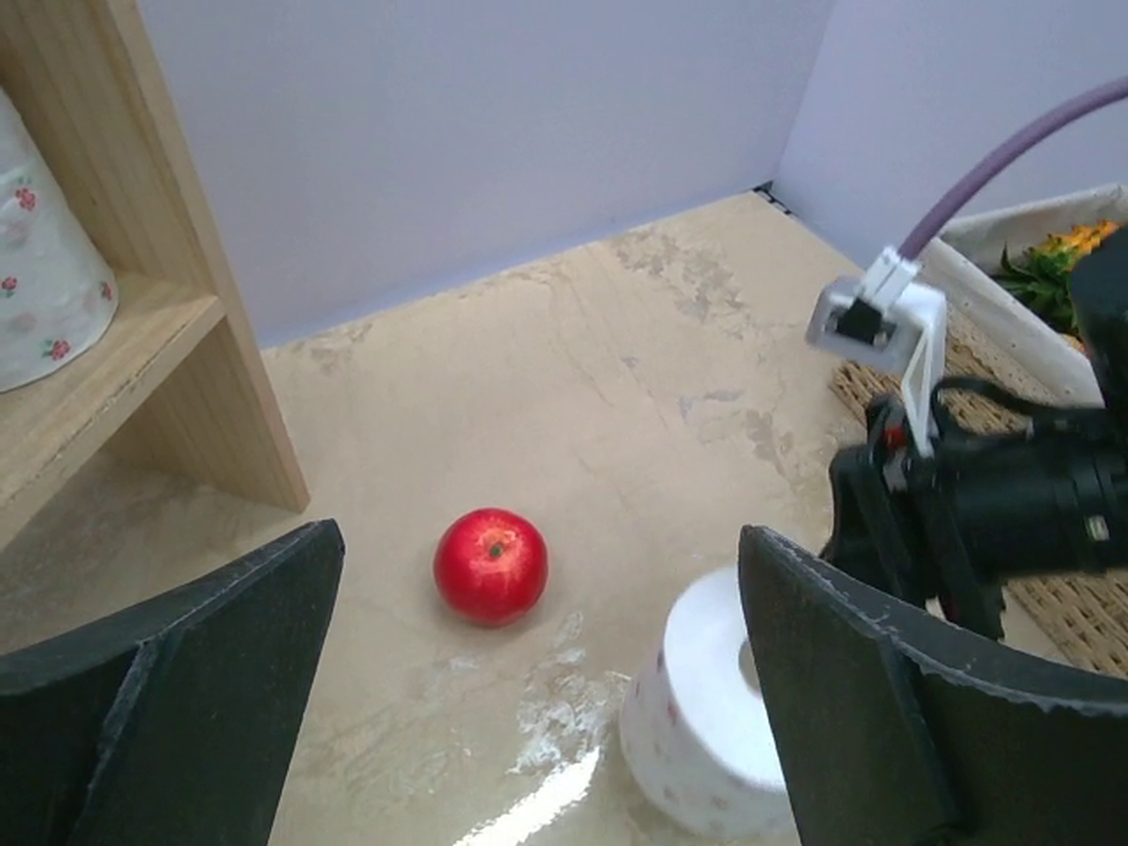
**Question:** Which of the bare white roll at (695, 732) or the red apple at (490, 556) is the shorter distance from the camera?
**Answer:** Going with the bare white roll.

